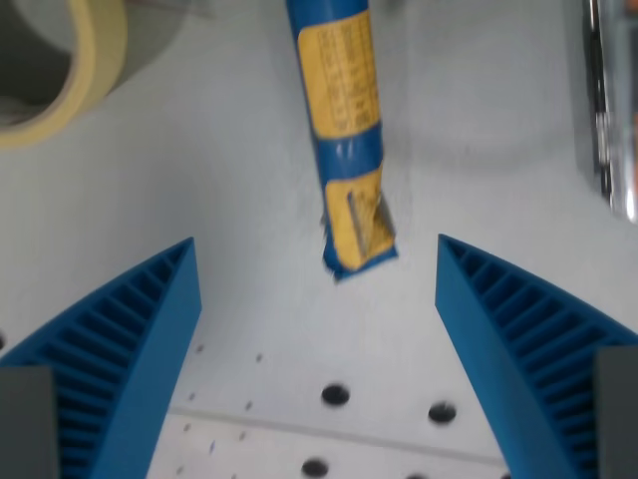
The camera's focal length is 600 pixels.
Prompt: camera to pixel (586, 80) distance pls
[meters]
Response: The camera is 0.302 meters from pixel (586, 80).

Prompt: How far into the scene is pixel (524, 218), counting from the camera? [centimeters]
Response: That's 33.3 centimeters.

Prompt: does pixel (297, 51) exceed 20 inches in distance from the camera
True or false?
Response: False.

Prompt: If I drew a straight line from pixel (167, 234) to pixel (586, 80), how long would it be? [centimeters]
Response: My estimate is 23.2 centimeters.

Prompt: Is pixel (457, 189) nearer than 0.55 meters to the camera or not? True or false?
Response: True.

